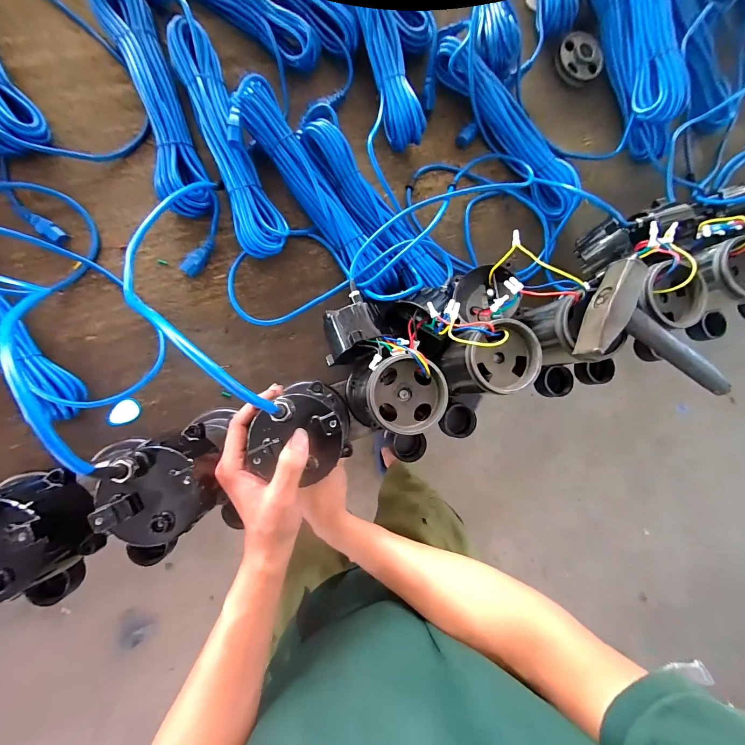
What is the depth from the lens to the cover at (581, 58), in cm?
61.4
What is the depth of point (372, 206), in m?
0.487
